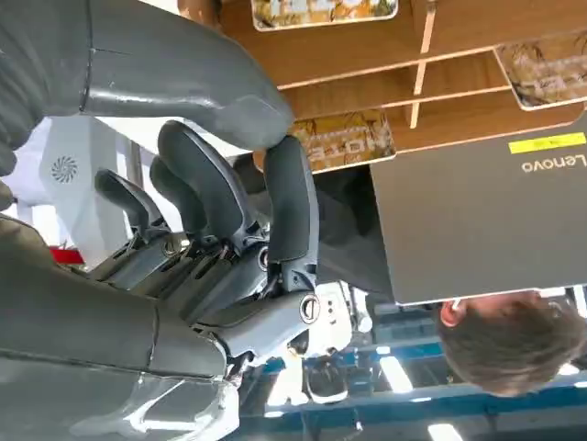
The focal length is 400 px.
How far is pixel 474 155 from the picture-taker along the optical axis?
1.345 feet

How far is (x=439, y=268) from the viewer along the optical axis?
15.10 inches

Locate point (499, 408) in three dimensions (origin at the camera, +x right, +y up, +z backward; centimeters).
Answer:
(200.5, -183.1, -386.9)

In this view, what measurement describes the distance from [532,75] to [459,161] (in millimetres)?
245

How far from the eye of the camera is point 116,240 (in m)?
1.400

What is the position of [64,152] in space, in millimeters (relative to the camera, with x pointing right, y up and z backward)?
(-800, 239, -1363)

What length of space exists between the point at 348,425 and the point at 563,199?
392.5cm

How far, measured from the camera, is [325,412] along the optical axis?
150.55 inches

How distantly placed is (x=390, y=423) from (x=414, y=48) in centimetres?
427.5

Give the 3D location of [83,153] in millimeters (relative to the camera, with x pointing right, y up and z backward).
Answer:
(-727, 231, -1355)

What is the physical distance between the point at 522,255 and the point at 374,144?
10.25 inches

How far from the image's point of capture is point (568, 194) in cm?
38.8

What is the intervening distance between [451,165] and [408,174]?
0.044 metres

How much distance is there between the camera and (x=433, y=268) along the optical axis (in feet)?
1.261

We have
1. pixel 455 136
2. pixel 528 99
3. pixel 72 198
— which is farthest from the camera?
pixel 72 198

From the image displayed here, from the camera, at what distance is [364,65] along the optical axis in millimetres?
189

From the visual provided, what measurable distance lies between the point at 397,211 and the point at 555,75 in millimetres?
238

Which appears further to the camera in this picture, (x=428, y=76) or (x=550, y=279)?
(x=550, y=279)

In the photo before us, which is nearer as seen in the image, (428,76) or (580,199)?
(428,76)

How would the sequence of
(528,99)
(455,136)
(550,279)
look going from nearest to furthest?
(528,99) → (455,136) → (550,279)

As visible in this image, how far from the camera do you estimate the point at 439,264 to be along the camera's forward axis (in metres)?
0.385

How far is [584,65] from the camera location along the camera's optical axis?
17.2cm

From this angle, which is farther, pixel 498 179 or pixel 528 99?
pixel 498 179
